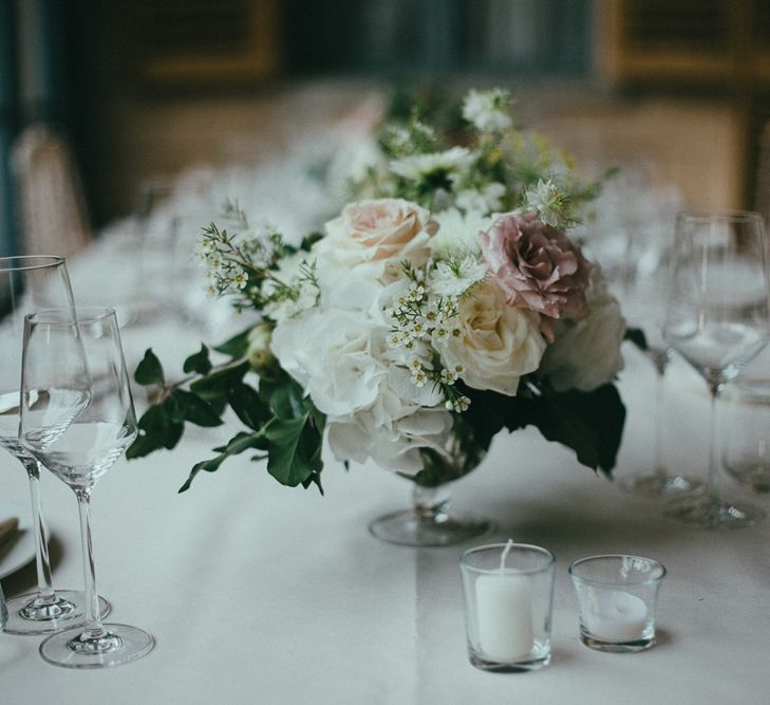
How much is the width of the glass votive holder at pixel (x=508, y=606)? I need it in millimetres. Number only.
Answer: 52
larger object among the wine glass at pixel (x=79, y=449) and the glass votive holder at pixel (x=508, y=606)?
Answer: wine glass
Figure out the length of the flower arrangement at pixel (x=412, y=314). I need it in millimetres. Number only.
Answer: 318
